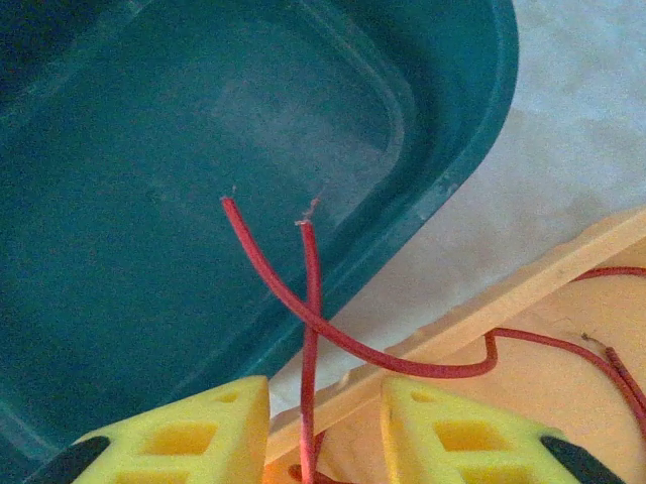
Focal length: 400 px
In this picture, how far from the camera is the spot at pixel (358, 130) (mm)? Looks like 165 millimetres.
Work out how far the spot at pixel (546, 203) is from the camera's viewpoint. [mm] About 165 millimetres.
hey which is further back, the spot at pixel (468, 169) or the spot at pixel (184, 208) The spot at pixel (184, 208) is further.
